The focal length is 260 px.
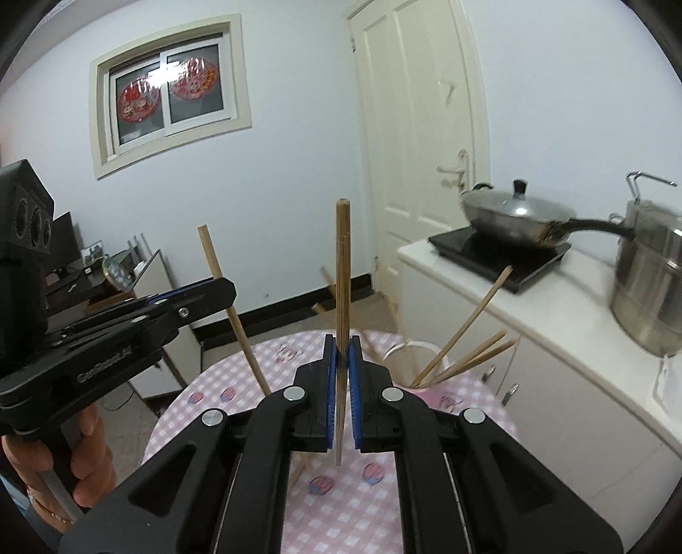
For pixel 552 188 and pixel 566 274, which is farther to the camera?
pixel 552 188

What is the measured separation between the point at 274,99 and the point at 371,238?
3.737 ft

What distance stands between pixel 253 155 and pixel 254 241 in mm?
535

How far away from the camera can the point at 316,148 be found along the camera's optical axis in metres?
1.492

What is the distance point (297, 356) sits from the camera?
0.477 meters

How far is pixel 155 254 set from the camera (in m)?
1.196

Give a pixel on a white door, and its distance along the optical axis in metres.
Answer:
(422,149), 1.097 metres

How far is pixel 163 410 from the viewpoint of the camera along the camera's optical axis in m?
1.080

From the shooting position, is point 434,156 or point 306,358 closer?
point 306,358

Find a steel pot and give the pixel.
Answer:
(647, 284)

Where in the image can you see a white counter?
(566,307)

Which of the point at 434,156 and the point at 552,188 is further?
the point at 434,156

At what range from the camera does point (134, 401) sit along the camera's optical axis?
1159 millimetres

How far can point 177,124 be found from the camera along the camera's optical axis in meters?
1.175

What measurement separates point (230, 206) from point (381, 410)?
158.1 cm

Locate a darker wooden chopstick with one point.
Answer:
[343,273]

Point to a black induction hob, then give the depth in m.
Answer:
(503,250), 0.530 m

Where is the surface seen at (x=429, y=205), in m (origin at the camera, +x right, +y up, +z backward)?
(0.434, 0.356, -1.196)

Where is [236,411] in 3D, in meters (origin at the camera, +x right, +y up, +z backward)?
(-0.166, -0.215, -0.364)

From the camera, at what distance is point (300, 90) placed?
1.299 m

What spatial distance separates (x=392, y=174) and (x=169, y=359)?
1.497 metres

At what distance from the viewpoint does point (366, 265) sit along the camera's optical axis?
1.967 metres

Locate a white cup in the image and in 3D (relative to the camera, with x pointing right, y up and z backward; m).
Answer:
[419, 350], at (0.102, -0.091, -0.318)
